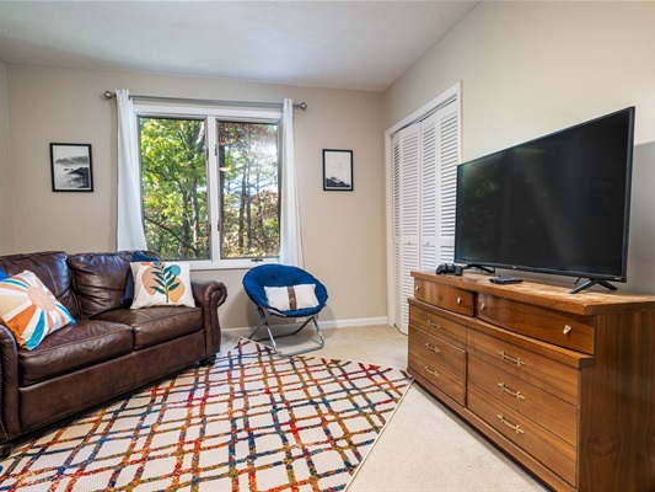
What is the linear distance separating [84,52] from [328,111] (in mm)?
2256

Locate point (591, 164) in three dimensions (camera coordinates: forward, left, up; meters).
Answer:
(1.45, -1.07, 0.33)

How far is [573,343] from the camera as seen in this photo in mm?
1287

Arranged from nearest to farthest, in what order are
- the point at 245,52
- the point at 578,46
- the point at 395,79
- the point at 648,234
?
the point at 648,234 → the point at 578,46 → the point at 245,52 → the point at 395,79

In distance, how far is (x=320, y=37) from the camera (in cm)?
280

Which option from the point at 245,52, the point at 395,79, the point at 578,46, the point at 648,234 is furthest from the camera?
the point at 395,79

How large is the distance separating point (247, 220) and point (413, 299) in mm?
2051

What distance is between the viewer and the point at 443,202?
2920 mm

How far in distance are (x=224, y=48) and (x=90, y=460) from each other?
297 cm

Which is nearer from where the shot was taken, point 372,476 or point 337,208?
point 372,476

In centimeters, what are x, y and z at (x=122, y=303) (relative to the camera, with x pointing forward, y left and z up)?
(274, 161, -45)

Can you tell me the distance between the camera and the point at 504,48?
7.24 ft

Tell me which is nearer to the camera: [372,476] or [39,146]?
[372,476]

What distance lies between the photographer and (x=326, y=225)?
3.87 m

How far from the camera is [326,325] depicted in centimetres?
390

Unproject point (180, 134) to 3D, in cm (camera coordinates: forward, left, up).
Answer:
(355, 150, 113)

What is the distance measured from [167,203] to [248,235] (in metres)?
0.86

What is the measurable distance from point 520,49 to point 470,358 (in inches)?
70.6

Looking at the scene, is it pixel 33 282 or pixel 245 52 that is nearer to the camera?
pixel 33 282

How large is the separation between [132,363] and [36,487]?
801 mm

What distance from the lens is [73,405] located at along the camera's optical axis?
190 centimetres

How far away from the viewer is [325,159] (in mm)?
3822

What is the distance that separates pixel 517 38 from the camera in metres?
2.10
